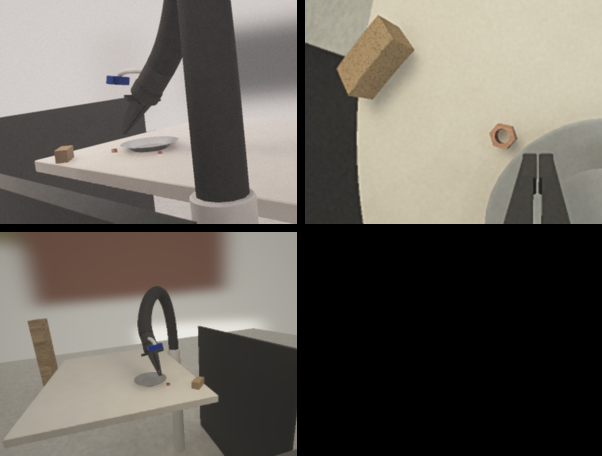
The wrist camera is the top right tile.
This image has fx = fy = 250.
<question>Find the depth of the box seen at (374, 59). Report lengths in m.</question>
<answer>0.190 meters</answer>
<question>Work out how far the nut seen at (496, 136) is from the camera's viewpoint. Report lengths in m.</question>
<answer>0.172 meters</answer>
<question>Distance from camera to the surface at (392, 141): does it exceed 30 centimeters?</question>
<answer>no</answer>
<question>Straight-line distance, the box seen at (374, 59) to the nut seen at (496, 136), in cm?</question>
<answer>11.0 centimeters</answer>
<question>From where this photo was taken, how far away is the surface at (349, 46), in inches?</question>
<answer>59.2 inches</answer>
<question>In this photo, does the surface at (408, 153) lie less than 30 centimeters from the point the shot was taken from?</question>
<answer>yes</answer>
